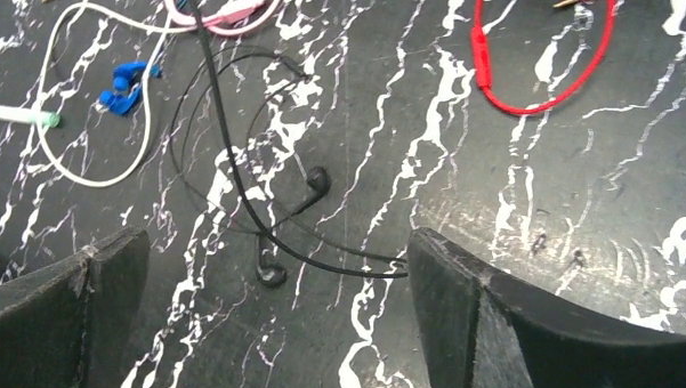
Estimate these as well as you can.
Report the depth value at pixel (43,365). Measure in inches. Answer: 3.3 inches
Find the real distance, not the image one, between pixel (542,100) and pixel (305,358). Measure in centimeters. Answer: 22.1 centimeters
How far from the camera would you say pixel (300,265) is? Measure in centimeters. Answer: 33.7 centimeters
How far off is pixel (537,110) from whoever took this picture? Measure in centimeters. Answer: 31.0 centimeters
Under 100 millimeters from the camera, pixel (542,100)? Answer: No
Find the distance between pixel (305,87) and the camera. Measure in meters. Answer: 0.363 meters
